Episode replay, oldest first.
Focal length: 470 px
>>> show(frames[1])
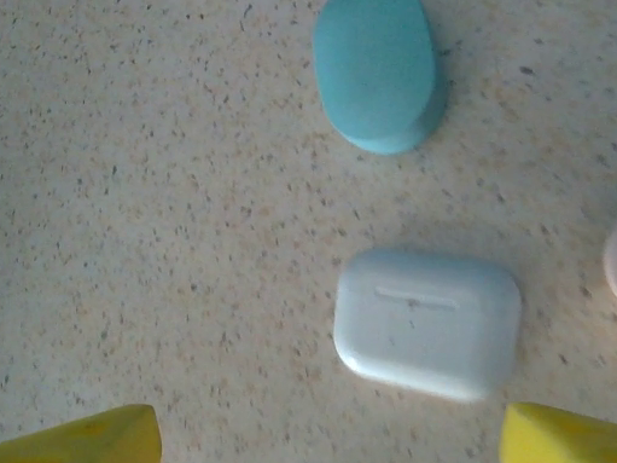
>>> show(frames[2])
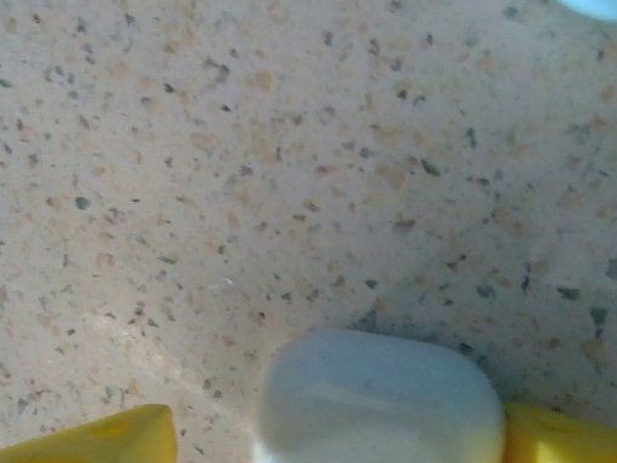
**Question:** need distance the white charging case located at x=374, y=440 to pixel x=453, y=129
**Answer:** My estimate is 5.5 centimetres.

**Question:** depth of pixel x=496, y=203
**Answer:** That's 8.5 centimetres.

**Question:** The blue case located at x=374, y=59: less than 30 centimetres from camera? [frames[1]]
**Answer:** yes

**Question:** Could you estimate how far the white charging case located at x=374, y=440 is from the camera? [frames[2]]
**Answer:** I'd say 7.1 centimetres.

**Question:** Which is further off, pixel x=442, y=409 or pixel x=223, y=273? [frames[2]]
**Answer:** Pixel x=223, y=273 is more distant.

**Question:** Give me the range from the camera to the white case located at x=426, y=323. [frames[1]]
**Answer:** About 14.4 centimetres.

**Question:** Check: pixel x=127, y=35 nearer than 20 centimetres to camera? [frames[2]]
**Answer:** yes

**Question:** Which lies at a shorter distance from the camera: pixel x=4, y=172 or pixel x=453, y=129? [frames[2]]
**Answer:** Pixel x=453, y=129 is nearer the lens.

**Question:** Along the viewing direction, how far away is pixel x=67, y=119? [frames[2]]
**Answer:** Somewhere near 10.6 centimetres.

